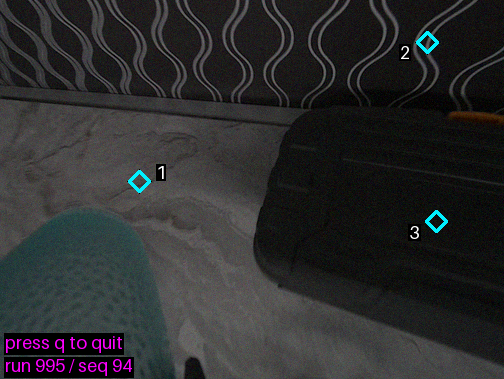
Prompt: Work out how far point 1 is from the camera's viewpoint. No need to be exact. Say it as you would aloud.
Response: Three hundred thirty-one millimetres

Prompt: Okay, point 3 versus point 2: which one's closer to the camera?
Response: Point 3

